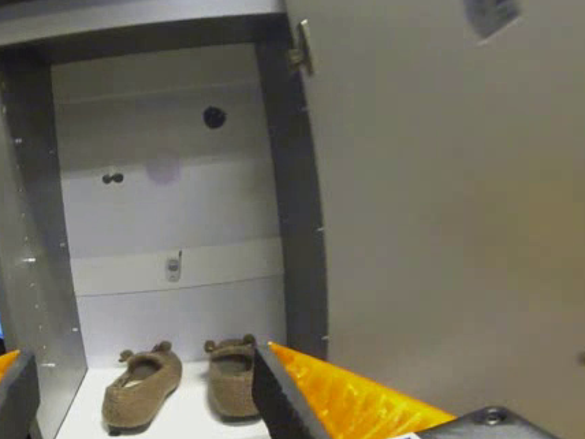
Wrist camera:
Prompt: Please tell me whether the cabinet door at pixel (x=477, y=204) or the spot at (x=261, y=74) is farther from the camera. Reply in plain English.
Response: The spot at (x=261, y=74) sits farther back.

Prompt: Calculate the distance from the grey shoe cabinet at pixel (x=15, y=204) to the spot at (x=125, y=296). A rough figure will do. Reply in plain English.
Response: Roughly 0.33 meters in a straight line.

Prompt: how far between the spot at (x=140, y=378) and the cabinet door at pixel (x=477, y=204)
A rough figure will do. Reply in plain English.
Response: Around 0.53 meters, point to point.

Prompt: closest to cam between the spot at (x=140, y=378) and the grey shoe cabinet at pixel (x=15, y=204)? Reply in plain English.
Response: Closer: the grey shoe cabinet at pixel (x=15, y=204)

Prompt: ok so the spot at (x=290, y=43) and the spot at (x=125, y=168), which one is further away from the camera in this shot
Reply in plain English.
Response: the spot at (x=125, y=168)

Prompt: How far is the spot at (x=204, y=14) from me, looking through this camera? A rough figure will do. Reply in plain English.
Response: About 0.44 meters.

